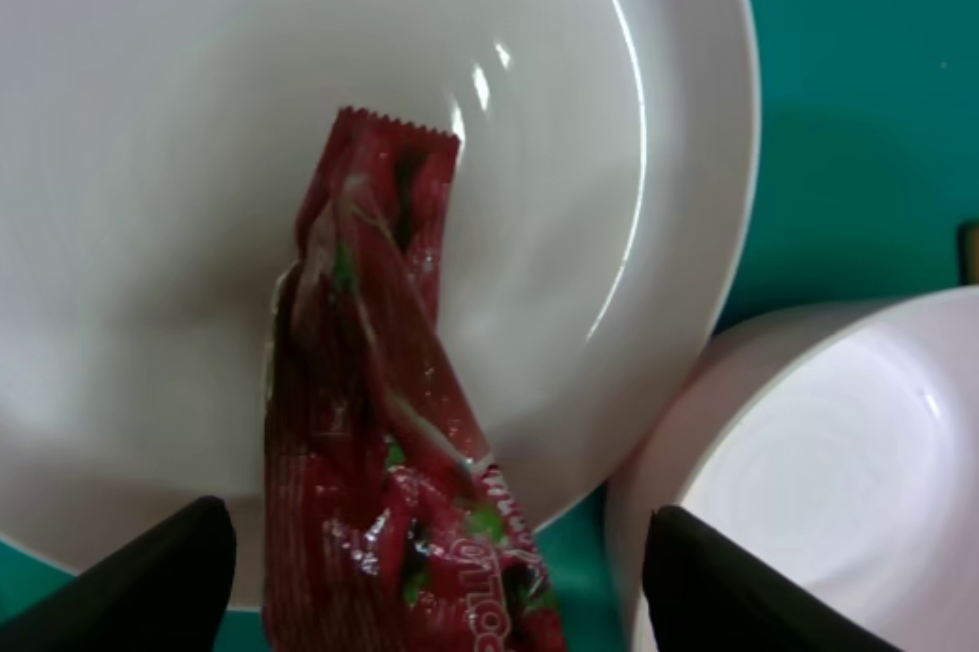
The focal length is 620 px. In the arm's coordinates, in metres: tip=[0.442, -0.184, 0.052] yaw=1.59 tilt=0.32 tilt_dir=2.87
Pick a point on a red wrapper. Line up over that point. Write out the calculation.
Red wrapper: pixel (405, 567)
Spot straight below the gripper: (435, 528)
Gap right in the picture ≈ -0.004 m
Gap up in the picture ≈ -0.006 m
Picture right, in the arm's axes = (cos(yaw), sin(yaw)) = (cos(1.59), sin(1.59)) = (-0.019, 1.000)
Picture up, in the arm's axes = (-sin(yaw), cos(yaw)) = (-1.000, -0.019)
Move = gap right × picture right + gap up × picture up = -0.004 × (-0.019, 1.000) + (-0.006) × (-1.000, -0.019) = (0.006, -0.004) m
Target = tip + move = (0.442, -0.184) + (0.006, -0.004) = (0.448, -0.188) m
Distance to move = √(0.006² + (-0.004)²) = 0.007 m
Lined up already (within 0.02 m)? 0.007 < 0.02, so yes
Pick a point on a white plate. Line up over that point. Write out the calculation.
White plate: pixel (85, 114)
Spot straight below the gripper: (435, 528)
Gap right in the picture ≈ -0.069 m
Gap up in the picture ≈ 0.069 m
Picture right, in the arm's axes = (cos(yaw), sin(yaw)) = (cos(1.59), sin(1.59)) = (-0.019, 1.000)
Picture up, in the arm's axes = (-sin(yaw), cos(yaw)) = (-1.000, -0.019)
Move = gap right × picture right + gap up × picture up = -0.069 × (-0.019, 1.000) + 0.069 × (-1.000, -0.019) = (-0.068, -0.070) m
Target = tip + move = (0.442, -0.184) + (-0.068, -0.070) = (0.374, -0.254) m
Distance to move = √((-0.068)² + (-0.070)²) = 0.098 m
Lined up already (within 0.02 m)? 0.098 ≥ 0.02, so no
